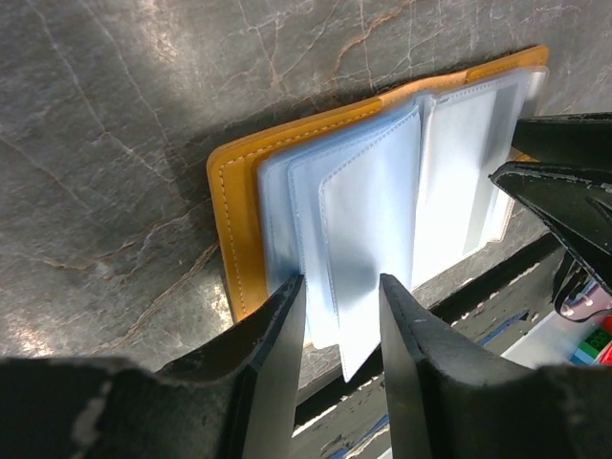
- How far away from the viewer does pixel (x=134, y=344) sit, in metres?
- About 0.131 m.
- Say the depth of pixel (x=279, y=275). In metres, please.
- The depth is 0.136 m.
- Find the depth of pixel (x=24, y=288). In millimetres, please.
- Somewhere near 104 mm.
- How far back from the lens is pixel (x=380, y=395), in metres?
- The depth is 0.262 m.
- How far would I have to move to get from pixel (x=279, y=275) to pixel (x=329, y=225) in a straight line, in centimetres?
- approx 2.3 cm
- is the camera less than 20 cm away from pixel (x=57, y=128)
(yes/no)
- yes
